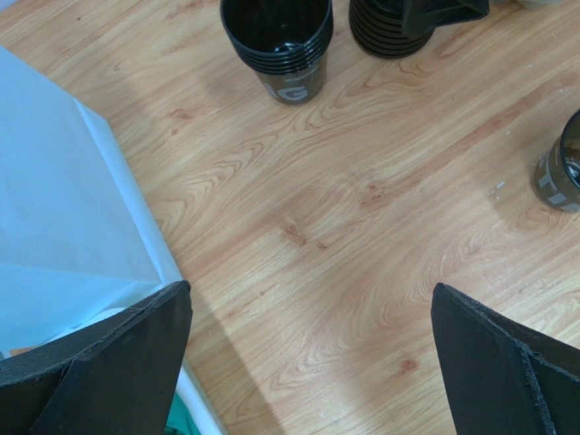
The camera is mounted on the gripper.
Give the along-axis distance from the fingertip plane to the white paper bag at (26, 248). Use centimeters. 5.7
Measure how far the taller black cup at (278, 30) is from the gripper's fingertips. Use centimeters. 33.7
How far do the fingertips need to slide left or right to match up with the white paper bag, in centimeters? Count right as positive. -14.9
